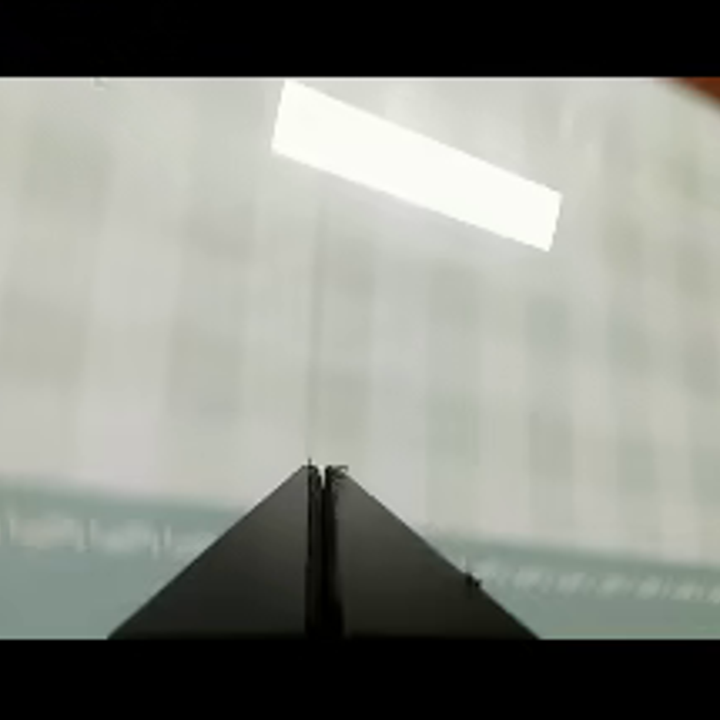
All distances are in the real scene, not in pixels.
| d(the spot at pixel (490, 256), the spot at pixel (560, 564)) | 19.8cm |
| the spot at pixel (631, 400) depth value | 56.2cm |
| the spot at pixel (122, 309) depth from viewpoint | 38.1cm |
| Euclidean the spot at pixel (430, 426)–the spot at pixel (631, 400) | 17.6cm |
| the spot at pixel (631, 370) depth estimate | 56.9cm |
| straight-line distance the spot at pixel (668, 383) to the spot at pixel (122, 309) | 39.6cm |
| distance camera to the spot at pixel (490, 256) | 52.2cm |
